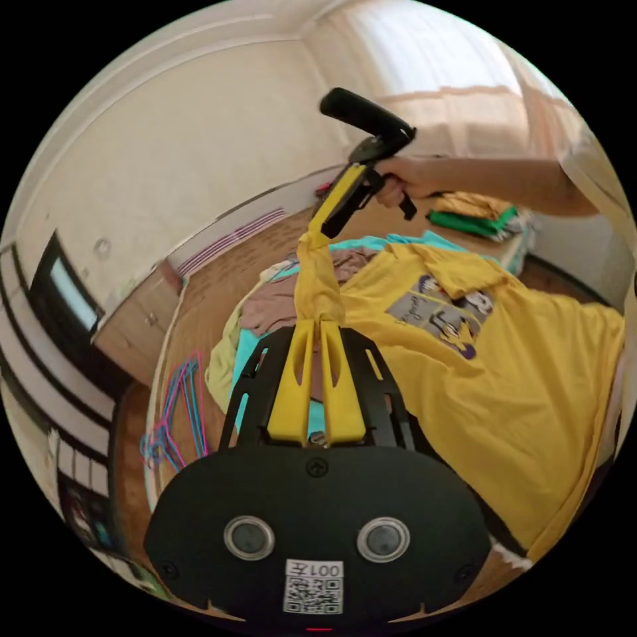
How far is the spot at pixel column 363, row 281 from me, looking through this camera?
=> 46.7 cm
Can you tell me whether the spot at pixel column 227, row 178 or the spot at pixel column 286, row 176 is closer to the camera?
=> the spot at pixel column 227, row 178
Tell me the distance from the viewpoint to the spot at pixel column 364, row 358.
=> 9.1 cm
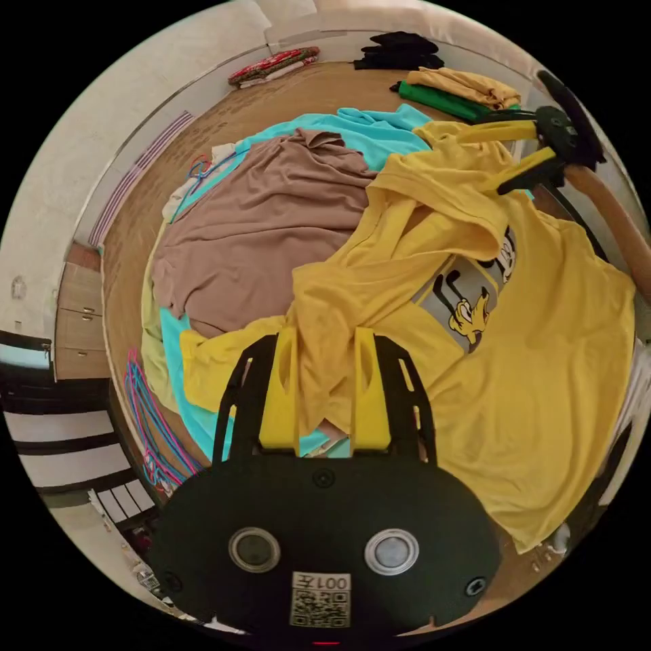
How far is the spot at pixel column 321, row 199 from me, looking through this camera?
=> 23.1 cm
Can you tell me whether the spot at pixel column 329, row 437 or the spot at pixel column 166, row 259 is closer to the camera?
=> the spot at pixel column 329, row 437
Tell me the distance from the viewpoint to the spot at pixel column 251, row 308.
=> 23.9 cm
